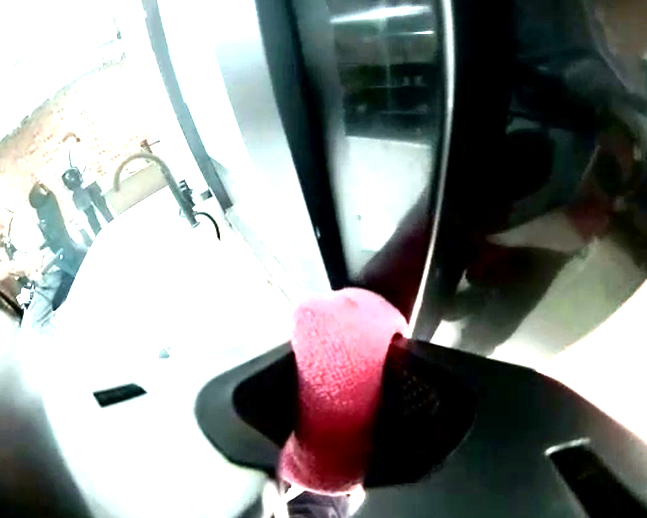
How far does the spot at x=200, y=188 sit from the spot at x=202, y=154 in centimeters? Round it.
approx. 90 centimetres
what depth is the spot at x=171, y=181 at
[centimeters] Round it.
approx. 51 centimetres
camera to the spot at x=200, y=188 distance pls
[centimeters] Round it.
approx. 190 centimetres
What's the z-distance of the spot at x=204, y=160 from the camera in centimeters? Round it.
approx. 117 centimetres
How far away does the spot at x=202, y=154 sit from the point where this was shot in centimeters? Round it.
approx. 114 centimetres
